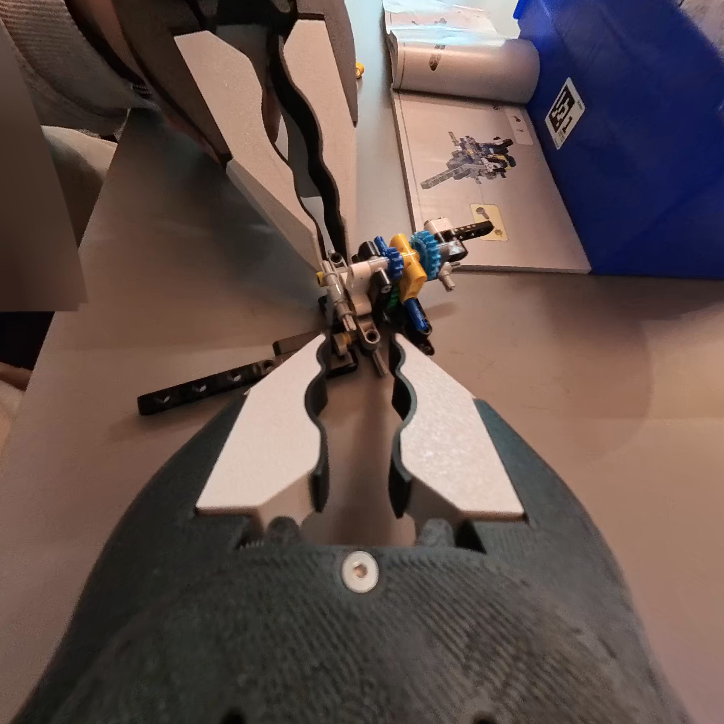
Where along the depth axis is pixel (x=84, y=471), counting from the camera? Approximately 13.5cm.
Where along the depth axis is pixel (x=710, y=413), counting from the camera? Approximately 18.9cm.
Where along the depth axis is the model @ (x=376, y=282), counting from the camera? Approximately 13.4cm.
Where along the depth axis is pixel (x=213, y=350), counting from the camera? Approximately 16.4cm.
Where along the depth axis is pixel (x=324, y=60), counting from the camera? Approximately 13.5cm.
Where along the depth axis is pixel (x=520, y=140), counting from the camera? Approximately 26.6cm.
